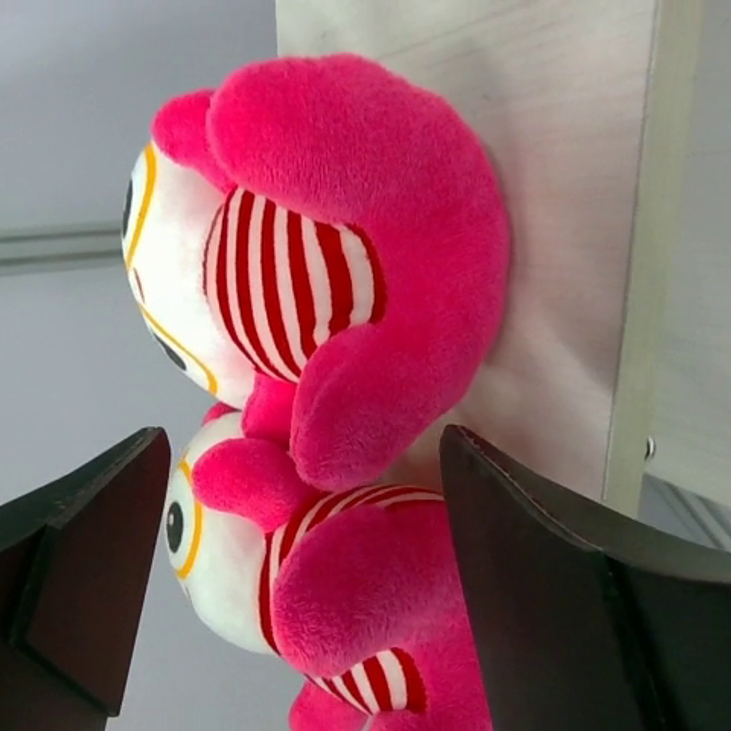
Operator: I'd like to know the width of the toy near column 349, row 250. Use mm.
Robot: 99
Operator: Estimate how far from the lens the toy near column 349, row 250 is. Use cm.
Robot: 15.5
